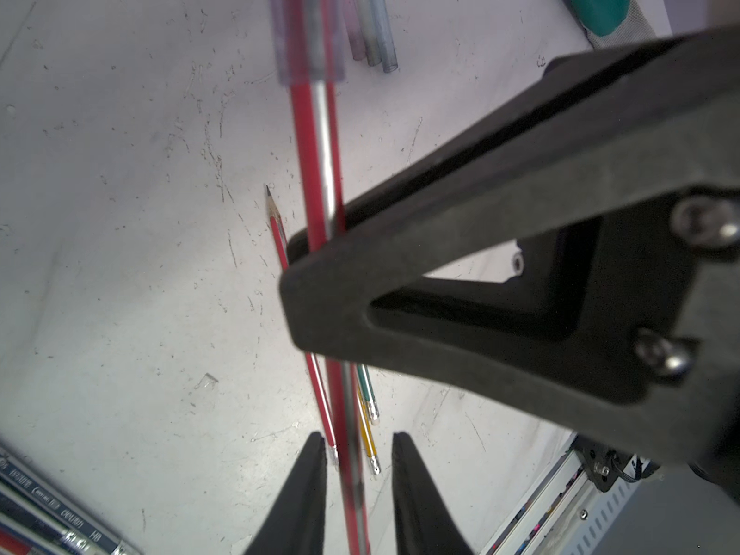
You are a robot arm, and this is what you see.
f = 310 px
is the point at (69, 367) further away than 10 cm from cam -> Yes
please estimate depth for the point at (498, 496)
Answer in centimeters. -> Around 28.8 cm
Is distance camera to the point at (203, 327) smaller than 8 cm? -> No
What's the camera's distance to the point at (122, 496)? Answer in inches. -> Around 7.0 in
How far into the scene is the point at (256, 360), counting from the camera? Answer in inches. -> Around 7.9 in
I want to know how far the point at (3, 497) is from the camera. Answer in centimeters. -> Around 15.4 cm
